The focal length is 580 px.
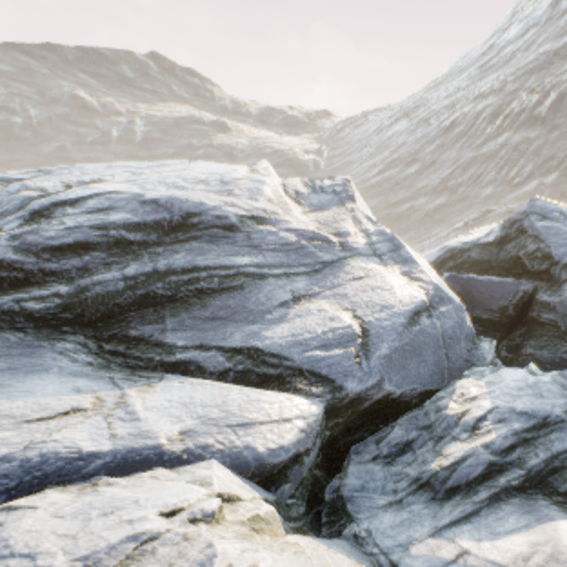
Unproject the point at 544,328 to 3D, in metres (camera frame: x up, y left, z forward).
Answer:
(-1.33, -7.69, 16.14)

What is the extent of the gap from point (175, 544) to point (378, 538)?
14.6ft

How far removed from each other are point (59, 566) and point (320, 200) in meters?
13.2

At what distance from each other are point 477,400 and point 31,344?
29.4ft

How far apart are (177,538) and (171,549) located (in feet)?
0.45

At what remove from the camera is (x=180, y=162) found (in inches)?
779

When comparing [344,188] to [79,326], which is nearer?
[79,326]

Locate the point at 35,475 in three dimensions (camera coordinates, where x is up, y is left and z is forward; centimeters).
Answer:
(-264, 329, 822)

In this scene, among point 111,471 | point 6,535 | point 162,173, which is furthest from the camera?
point 162,173

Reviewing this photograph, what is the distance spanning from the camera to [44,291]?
13.0 metres

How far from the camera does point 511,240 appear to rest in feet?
60.5

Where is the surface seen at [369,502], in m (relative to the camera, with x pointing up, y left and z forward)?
(-3.95, -1.56, 9.97)

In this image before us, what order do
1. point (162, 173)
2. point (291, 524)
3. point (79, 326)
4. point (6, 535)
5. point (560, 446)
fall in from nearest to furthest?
1. point (6, 535)
2. point (291, 524)
3. point (560, 446)
4. point (79, 326)
5. point (162, 173)

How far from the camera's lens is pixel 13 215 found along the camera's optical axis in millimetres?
15721

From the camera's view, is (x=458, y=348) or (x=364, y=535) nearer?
(x=364, y=535)

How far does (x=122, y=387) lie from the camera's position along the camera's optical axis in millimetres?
10710

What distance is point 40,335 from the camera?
12.5 metres

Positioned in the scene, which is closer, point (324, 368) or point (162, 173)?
point (324, 368)

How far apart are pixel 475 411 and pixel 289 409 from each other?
4.01m

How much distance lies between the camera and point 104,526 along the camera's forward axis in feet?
21.0

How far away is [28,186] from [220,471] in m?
12.2

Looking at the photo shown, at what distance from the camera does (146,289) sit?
1337 cm

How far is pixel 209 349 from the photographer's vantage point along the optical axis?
38.6ft
